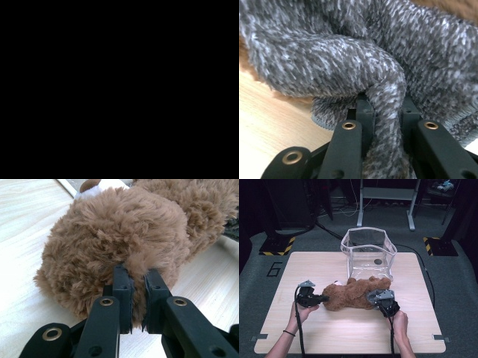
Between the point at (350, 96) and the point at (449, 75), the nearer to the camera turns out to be the point at (449, 75).
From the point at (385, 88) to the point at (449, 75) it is 3.7 cm.
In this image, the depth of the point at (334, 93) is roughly 9.2 cm.
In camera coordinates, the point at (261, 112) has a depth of 14.5 cm.
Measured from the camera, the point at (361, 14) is 9.3 cm away.
